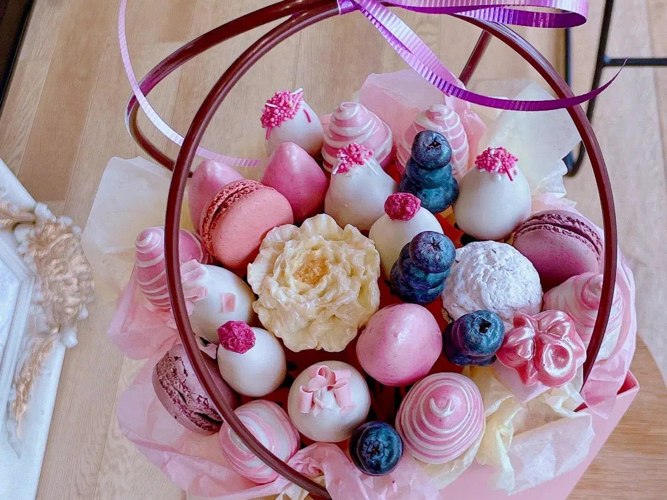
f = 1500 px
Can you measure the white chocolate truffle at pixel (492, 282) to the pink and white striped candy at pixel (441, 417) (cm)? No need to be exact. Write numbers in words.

seven centimetres

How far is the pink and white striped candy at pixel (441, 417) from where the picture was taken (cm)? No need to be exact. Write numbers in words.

sixty-two centimetres

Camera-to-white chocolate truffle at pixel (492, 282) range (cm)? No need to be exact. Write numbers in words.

sixty-five centimetres

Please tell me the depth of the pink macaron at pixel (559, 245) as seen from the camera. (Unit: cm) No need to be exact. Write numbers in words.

sixty-seven centimetres

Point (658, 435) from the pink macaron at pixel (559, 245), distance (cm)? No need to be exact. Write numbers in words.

fifteen centimetres

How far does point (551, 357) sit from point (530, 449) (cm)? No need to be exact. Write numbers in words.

six centimetres

